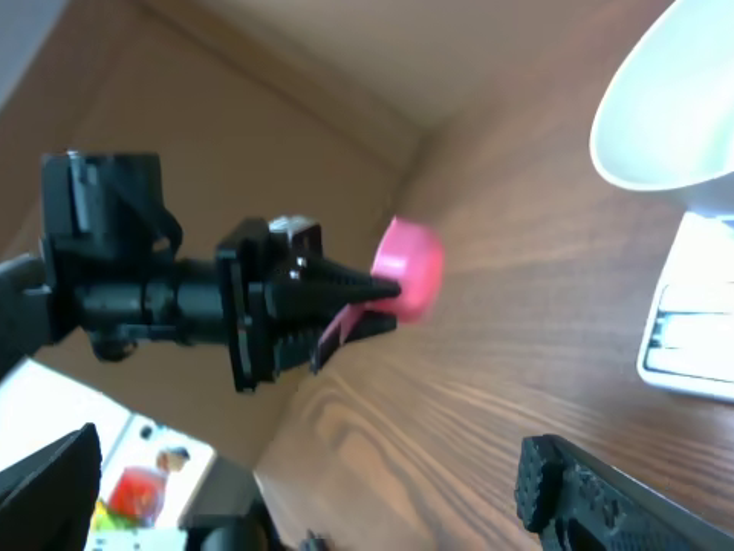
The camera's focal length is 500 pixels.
distance gripper fingertips→the white bowl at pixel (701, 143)? Round it.

33cm

How far is the scale at pixel (725, 351) laterally from where the fingertips are? Round it.

21cm to the right

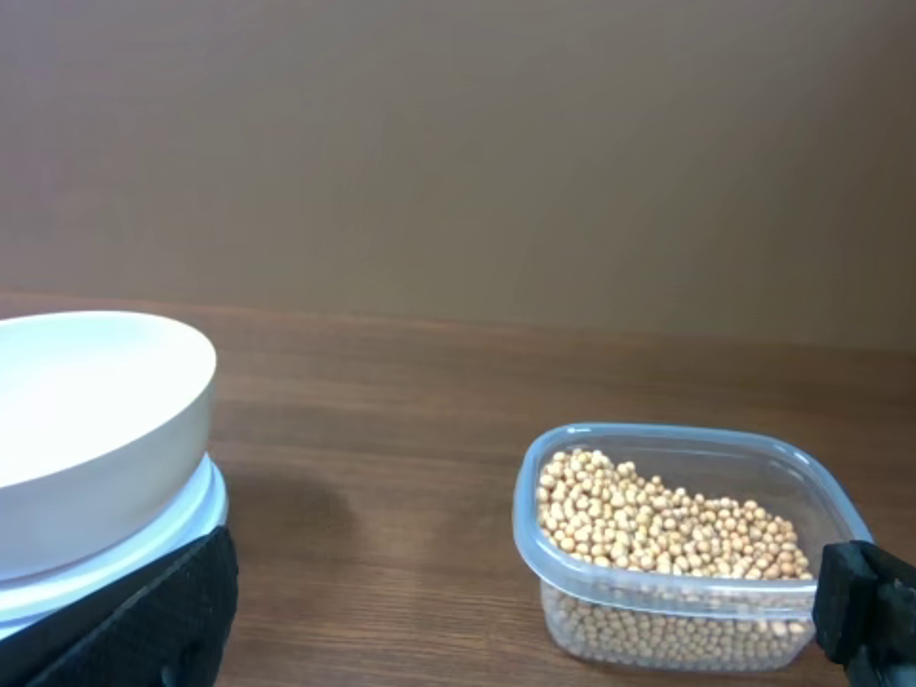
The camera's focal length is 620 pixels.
distance gripper fingertips→the white bowl at pixel (71, 390)? Round it.

37cm

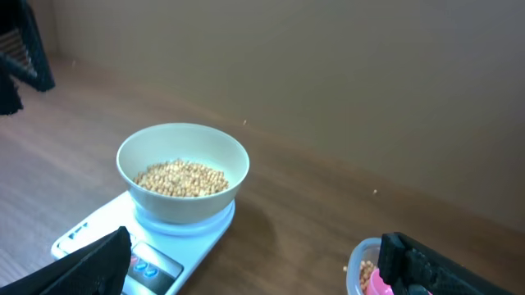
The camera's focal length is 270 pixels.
distance gripper fingertips→the white bowl at pixel (170, 142)? Round it.

35cm

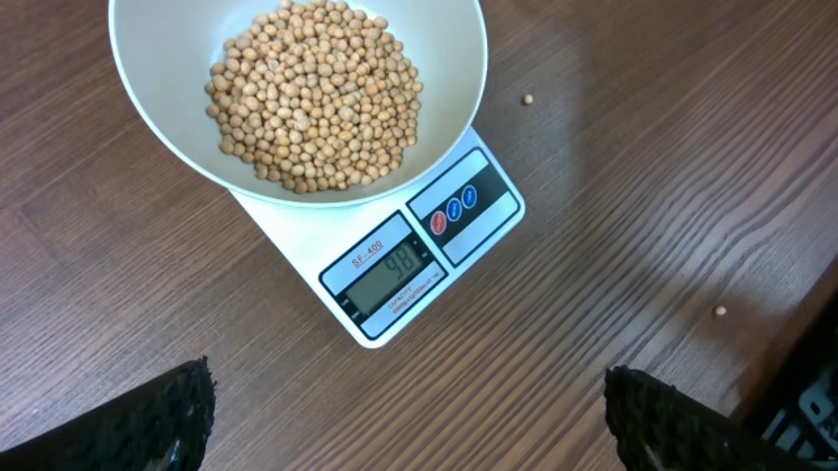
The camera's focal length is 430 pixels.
distance gripper fingertips→the scale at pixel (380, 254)? Round it.

18cm

